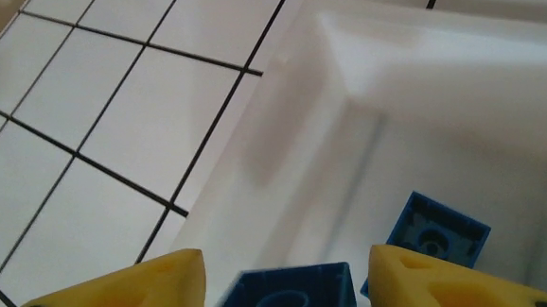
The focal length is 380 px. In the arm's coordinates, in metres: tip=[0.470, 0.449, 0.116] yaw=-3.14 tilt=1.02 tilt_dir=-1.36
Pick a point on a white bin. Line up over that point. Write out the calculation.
White bin: at (287, 144)
Where the gripper would land: (292, 270)
Offset right in the picture ≈ -0.011 m
Offset up in the picture ≈ 0.055 m
Picture right, in the arm's axes = (cos(yaw), sin(yaw)) = (cos(-3.14), sin(-3.14)) = (-1.000, -0.002)
Picture up, in the arm's axes = (-sin(yaw), cos(yaw)) = (0.002, -1.000)
Move = offset right · picture right + offset up · picture up = -0.011 · (-1.000, -0.002) + 0.055 · (0.002, -1.000) = (0.011, -0.055) m
Target = tip + move = (0.470, 0.449) + (0.011, -0.055) = (0.481, 0.394) m
Distance to move = √(0.011² + (-0.055)²) = 0.056 m
Lined up before moving (within 0.02 m)? 0.056 ≥ 0.02, so no
